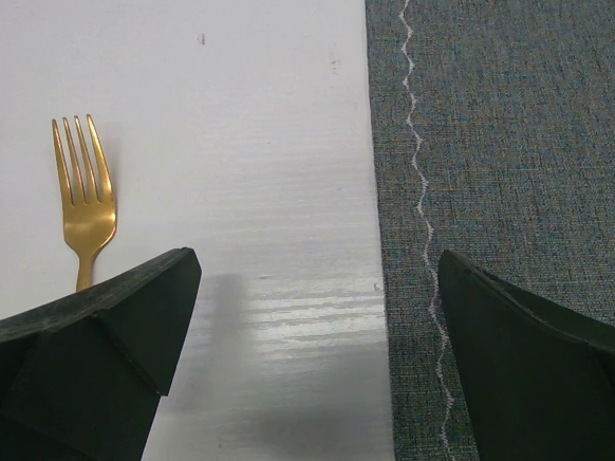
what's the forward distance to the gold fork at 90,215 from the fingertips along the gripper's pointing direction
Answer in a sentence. Projected onto the approach axis, the distance from the fingertips to the gold fork at 90,215 comes to 0.034m.
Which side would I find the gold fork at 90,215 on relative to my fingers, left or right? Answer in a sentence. To line up with the gold fork at 90,215, the gripper must shift left.
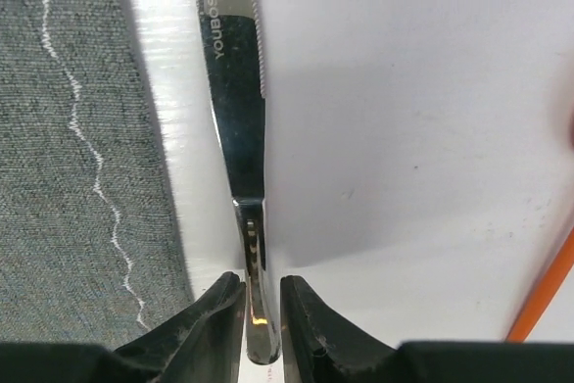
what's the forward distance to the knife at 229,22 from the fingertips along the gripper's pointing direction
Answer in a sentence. Projected onto the approach axis, the distance from the fingertips to the knife at 229,22 comes to 0.026m.
